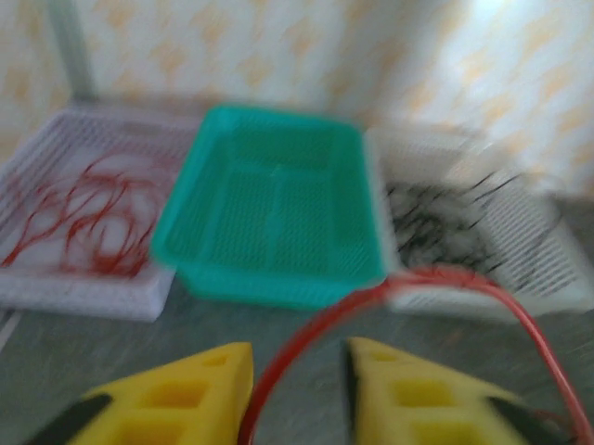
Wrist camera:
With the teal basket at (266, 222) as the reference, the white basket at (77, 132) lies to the left in the picture.
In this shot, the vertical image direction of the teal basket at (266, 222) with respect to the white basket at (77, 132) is down.
